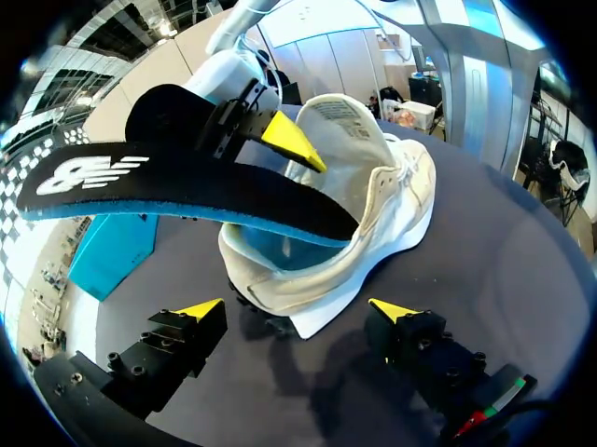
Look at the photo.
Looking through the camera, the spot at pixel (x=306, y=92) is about 74 inches away.
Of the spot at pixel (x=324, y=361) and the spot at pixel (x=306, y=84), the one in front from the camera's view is the spot at pixel (x=324, y=361).
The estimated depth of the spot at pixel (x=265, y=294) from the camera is 5 inches.
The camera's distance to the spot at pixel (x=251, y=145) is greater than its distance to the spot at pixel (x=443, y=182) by 13 inches.
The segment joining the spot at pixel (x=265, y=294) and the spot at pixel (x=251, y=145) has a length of 21 inches.
